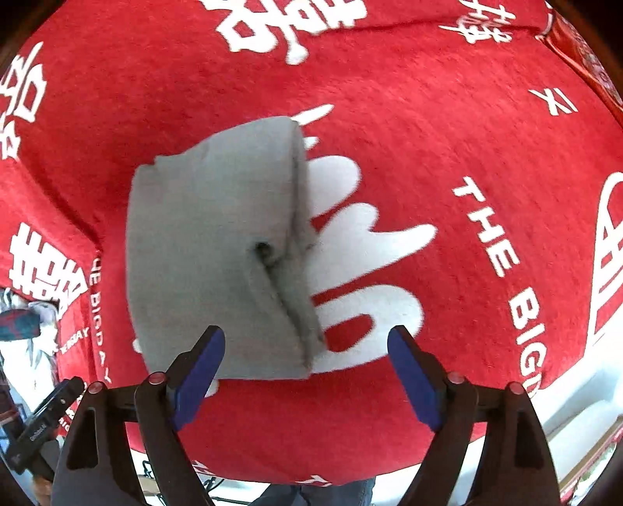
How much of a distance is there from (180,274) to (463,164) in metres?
0.323

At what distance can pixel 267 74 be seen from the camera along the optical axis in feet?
0.835

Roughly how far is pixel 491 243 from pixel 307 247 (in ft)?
0.584

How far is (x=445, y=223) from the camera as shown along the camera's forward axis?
7.62 inches

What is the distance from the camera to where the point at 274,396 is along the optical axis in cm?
20.8

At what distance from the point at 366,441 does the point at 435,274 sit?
17.0cm

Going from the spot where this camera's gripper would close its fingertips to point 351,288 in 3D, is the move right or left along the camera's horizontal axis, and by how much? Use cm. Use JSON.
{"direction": "right", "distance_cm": 3.6}

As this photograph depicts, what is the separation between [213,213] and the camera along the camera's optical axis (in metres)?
0.227

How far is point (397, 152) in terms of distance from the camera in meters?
0.220

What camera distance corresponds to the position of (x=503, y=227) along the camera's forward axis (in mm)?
177

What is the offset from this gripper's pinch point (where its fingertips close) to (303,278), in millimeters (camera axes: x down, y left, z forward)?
(-22, 5, 69)

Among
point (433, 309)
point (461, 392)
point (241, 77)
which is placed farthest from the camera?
point (241, 77)

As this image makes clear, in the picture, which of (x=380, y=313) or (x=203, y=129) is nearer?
(x=380, y=313)

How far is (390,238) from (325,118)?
6.69 inches

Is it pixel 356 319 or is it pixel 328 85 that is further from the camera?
pixel 328 85

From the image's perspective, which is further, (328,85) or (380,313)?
(328,85)

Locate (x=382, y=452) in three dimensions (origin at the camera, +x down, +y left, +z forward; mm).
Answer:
(187, -73, 170)

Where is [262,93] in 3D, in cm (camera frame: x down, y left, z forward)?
(-23.8, 6.5, 27.6)

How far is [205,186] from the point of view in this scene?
239 mm

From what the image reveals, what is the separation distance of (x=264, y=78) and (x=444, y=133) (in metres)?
0.246

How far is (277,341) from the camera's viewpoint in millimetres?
180

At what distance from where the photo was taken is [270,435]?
0.673ft

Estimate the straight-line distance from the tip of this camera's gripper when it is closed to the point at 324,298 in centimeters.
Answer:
7.8

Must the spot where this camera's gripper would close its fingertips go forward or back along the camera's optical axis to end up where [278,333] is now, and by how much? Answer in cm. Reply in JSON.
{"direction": "forward", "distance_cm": 5.2}

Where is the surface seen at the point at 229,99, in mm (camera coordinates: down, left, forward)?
(-229, 112, 270)

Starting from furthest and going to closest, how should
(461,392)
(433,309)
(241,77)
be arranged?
(241,77) → (433,309) → (461,392)

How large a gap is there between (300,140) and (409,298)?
0.194m
